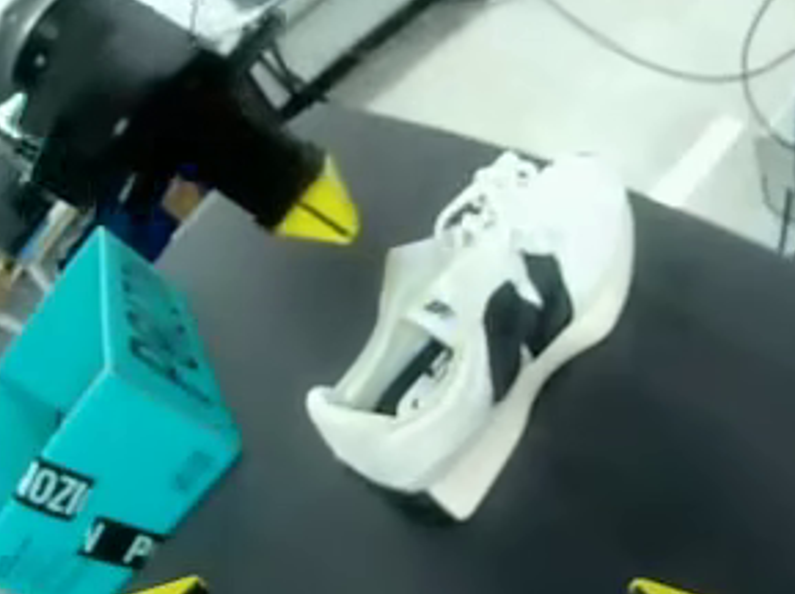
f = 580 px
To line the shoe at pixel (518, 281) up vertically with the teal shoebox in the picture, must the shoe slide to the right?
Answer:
no
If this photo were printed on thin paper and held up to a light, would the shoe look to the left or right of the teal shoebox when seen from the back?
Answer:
left
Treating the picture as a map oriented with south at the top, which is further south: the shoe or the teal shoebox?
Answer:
the shoe
